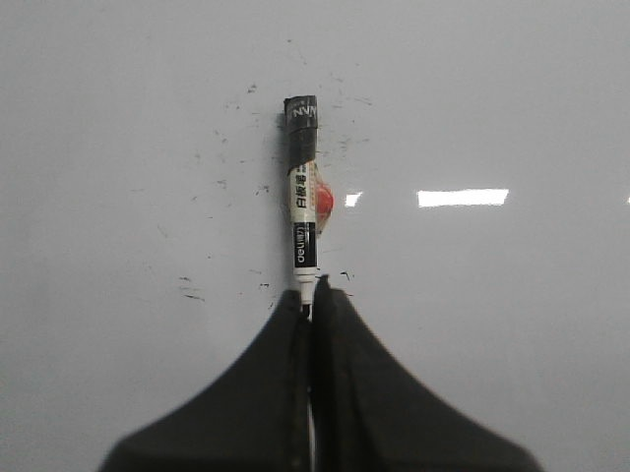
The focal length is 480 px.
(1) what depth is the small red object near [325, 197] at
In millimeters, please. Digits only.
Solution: 312
